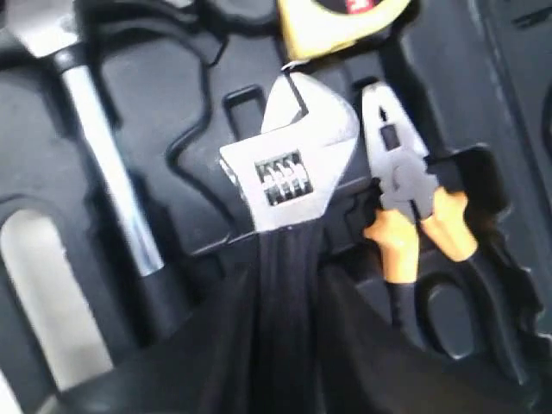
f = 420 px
- lens-to-point (347, 59) distance: 17.9 cm
- viewer distance to point (230, 383): 6.3 cm
- camera-to-point (241, 254) distance: 18.3 cm
- point (347, 59) ↔ point (99, 158) distance: 10.7 cm
